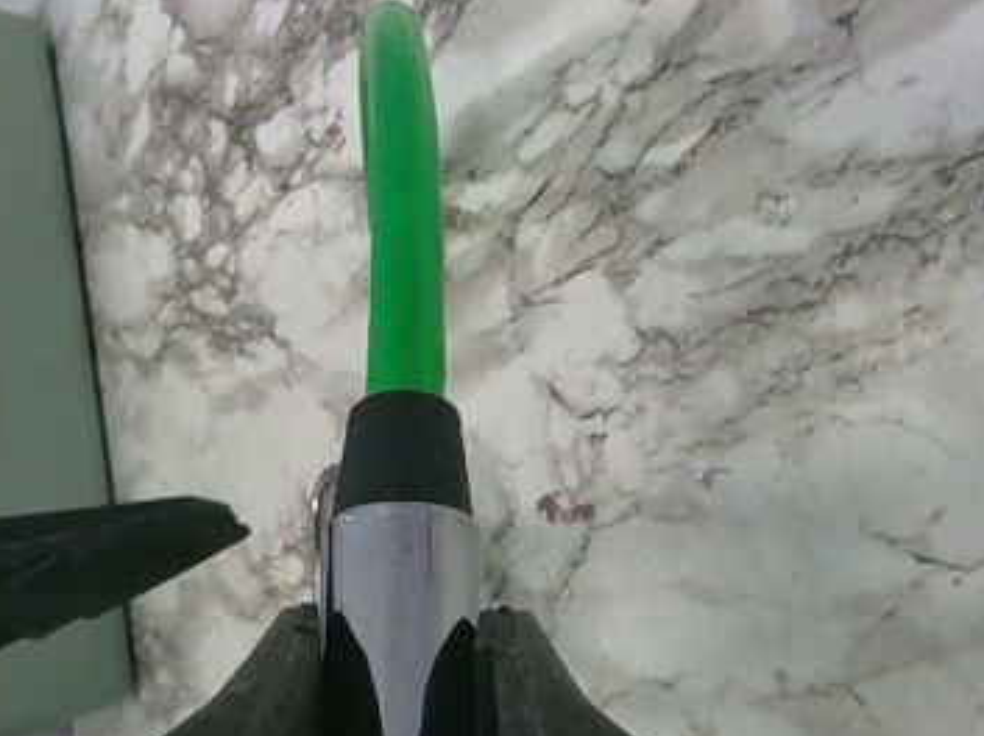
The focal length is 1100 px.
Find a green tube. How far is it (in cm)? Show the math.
Pixel: (397, 118)
Edge pixels: (368, 199), (438, 197)
Size in the image = √((438 - 368)² + (199 - 197)²) = 70 px
Actual size ≈ 1.1 cm
Depth = focal length × actual size / size in the image = 1100 × 1.1 / 70 = 17.3 cm
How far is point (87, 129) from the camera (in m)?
0.601
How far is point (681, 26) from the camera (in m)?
0.276
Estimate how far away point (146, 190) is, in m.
0.548
